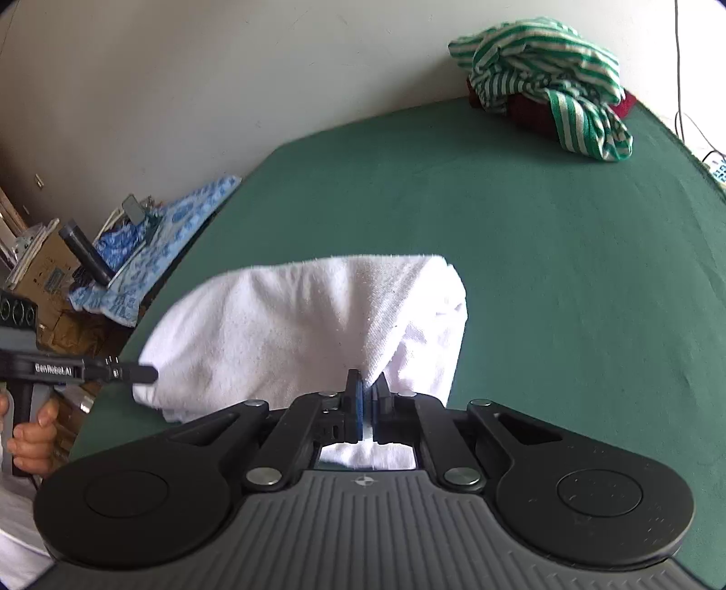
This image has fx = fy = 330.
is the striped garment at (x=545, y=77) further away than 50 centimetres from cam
No.
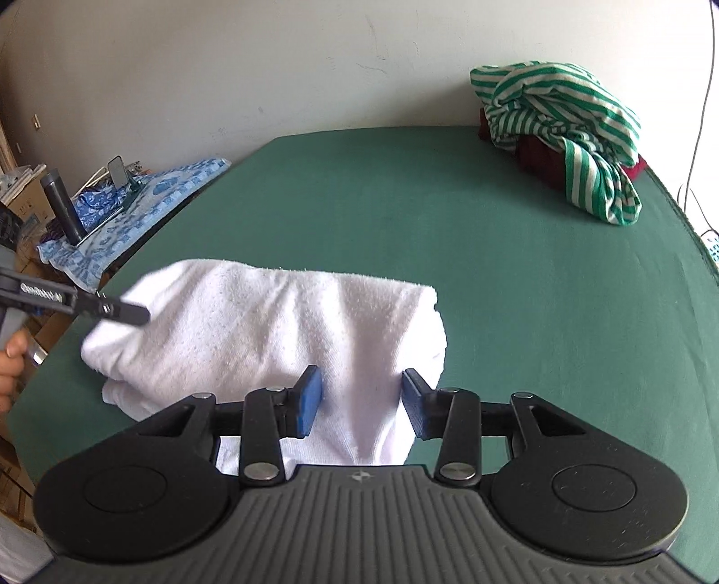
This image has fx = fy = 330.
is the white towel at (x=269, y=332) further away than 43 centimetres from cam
No.
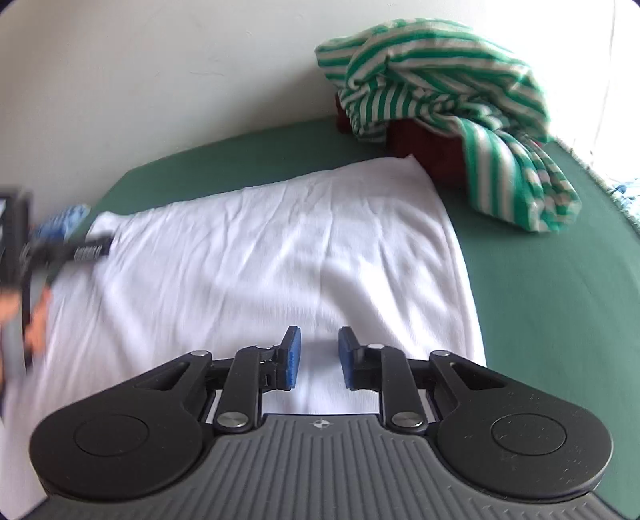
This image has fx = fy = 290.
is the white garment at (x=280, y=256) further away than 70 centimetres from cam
No.
